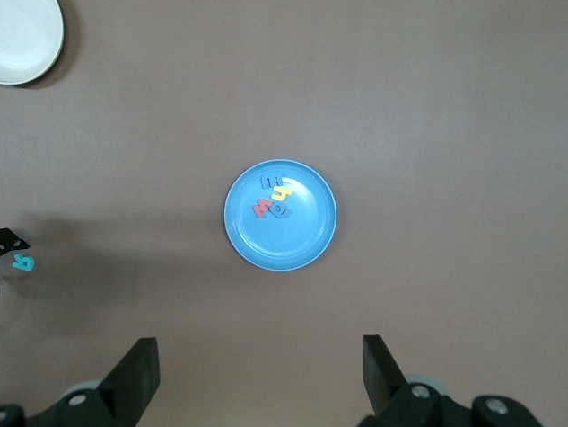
the blue plate at [305, 240] observed depth = 63.0 cm.
sensor-to-point [551, 164] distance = 60.9 cm.
estimated 3D distance, the blue plate at [305, 240] to point [171, 173] = 27.0 cm.
